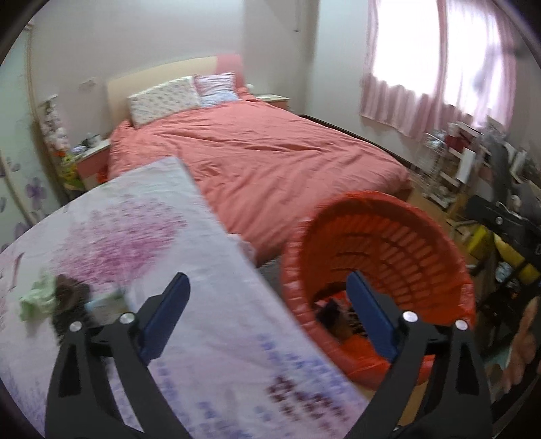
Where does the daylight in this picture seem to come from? It seems to come from the bright curtained window at the upper right.
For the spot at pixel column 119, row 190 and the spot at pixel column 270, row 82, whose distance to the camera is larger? The spot at pixel column 270, row 82.
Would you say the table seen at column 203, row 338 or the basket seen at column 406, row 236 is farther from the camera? The basket.
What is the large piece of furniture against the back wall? A bed
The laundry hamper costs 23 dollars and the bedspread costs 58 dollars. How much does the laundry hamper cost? The laundry hamper costs 23 dollars.
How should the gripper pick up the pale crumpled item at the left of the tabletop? Pinch it lightly from above
